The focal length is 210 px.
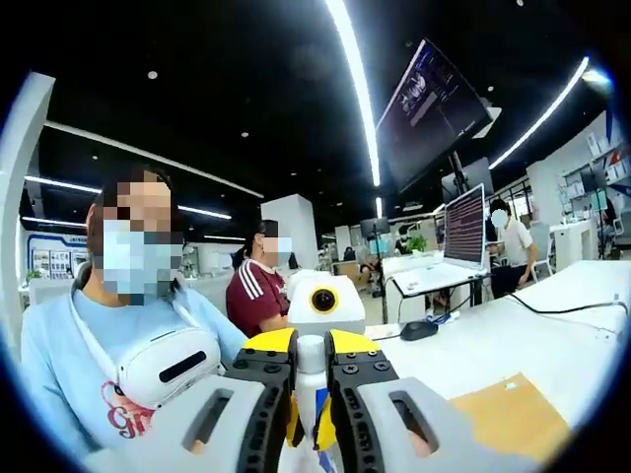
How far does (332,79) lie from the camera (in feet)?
6.030

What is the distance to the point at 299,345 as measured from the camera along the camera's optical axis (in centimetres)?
9.7

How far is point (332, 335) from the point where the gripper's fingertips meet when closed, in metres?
0.029

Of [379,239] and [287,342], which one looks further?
[379,239]

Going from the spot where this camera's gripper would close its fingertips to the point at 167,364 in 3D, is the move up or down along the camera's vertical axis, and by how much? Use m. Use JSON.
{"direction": "down", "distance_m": 0.080}

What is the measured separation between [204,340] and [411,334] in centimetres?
43.1

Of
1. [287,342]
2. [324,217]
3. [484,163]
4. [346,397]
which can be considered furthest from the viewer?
[324,217]

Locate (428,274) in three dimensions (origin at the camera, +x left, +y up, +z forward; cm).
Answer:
(-38.7, -12.8, 61.5)

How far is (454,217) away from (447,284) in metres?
0.331

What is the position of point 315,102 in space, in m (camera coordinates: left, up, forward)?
(-0.036, 1.653, 2.199)

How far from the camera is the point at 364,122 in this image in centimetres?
229.3

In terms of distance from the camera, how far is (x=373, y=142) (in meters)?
2.852

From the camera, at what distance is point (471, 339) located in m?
0.307

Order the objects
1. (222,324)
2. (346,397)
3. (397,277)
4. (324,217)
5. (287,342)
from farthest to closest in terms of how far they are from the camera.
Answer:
(324,217)
(397,277)
(222,324)
(287,342)
(346,397)

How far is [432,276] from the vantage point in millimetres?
564

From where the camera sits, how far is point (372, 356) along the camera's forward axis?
7.5 cm

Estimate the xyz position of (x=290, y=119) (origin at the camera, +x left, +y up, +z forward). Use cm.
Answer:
(30.2, 155.3, 245.3)

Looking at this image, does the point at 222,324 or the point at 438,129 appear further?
the point at 438,129

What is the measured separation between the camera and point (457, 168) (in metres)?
0.604

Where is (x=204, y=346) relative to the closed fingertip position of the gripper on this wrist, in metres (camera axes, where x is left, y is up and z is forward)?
(0.145, -0.081, 0.078)

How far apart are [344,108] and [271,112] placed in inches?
37.41

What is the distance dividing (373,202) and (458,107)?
5.397 metres

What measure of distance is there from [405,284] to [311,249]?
428.0 centimetres

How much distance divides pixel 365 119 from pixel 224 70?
1735 mm

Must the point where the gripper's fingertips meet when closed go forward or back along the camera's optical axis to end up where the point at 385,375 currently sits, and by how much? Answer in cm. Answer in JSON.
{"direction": "back", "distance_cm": 6.9}

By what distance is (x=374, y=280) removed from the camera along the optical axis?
13.028ft

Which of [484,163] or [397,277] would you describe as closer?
[397,277]
